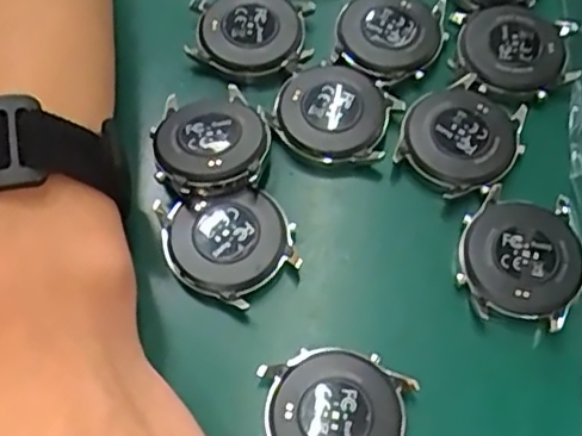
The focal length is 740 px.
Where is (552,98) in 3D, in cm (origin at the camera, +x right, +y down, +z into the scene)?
(11.0, -5.1, 31.0)

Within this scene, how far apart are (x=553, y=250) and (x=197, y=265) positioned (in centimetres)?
12.9

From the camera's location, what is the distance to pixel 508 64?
0.31m

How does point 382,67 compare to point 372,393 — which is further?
point 382,67

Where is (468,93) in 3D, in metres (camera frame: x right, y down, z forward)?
(0.074, -0.052, 0.305)

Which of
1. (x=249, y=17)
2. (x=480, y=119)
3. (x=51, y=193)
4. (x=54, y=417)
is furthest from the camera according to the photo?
(x=249, y=17)

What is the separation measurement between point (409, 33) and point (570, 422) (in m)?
0.17

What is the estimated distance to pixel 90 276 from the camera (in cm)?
23.1

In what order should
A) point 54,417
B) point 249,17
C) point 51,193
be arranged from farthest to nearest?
1. point 249,17
2. point 51,193
3. point 54,417

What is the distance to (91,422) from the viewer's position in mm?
210

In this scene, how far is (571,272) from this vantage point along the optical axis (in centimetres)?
26.4

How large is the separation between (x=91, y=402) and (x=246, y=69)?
0.510 ft

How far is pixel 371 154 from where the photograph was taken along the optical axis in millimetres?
290

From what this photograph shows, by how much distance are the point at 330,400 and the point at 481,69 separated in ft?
0.51

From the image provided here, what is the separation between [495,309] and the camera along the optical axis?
26.4 cm

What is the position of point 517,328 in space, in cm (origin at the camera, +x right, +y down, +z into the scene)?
(8.2, 4.0, 26.6)

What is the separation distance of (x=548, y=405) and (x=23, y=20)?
0.780 ft

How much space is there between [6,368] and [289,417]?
3.54 inches

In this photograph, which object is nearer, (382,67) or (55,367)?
(55,367)

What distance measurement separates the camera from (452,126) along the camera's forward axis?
28.9 cm

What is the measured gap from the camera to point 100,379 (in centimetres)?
22.0

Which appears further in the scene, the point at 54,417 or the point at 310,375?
the point at 310,375

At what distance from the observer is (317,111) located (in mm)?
300
